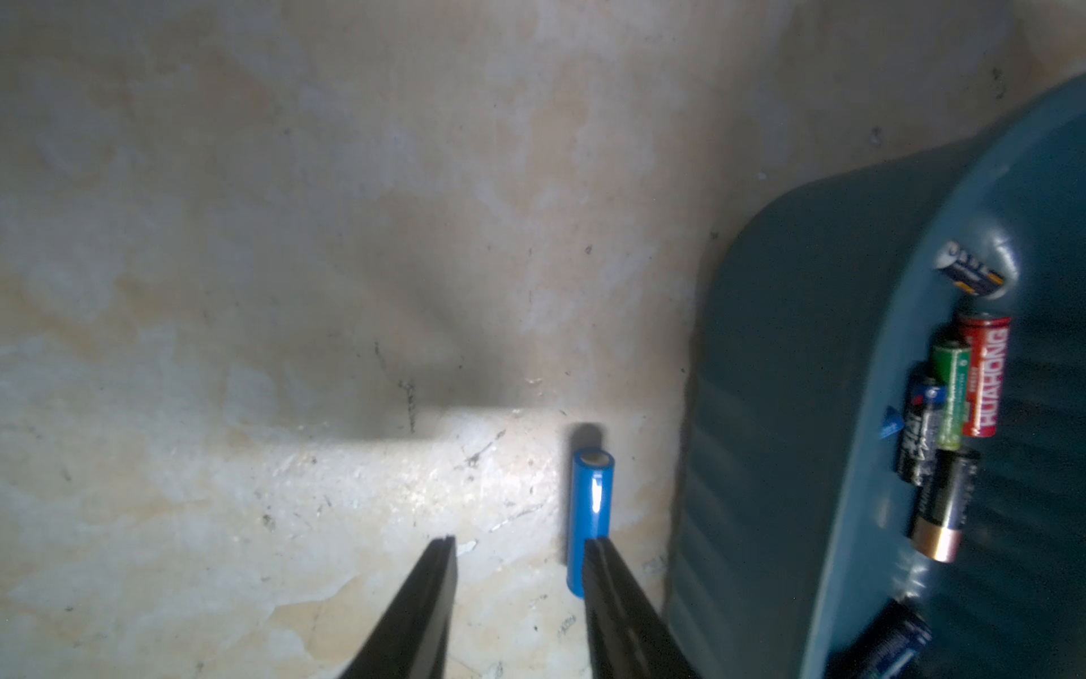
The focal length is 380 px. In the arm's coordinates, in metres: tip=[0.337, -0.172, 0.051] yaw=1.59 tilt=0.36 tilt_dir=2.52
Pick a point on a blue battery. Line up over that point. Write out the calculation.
Blue battery: pixel (594, 463)
Spot straight below the gripper: (508, 476)
Offset right in the image ≈ 0.026 m
Offset up in the image ≈ 0.007 m
Image right, in the arm's axes = (cos(yaw), sin(yaw)) = (cos(1.59), sin(1.59)) = (-0.019, 1.000)
Image up, in the arm's axes = (-sin(yaw), cos(yaw)) = (-1.000, -0.019)
Move = offset right × image right + offset up × image up = 0.026 × (-0.019, 1.000) + 0.007 × (-1.000, -0.019) = (-0.007, 0.026) m
Target = tip + move = (0.337, -0.172) + (-0.007, 0.026) = (0.330, -0.146) m
Length of the move = √((-0.007)² + 0.026²) = 0.027 m
Already lined up (within 0.02 m)? 0.027 ≥ 0.02, so no
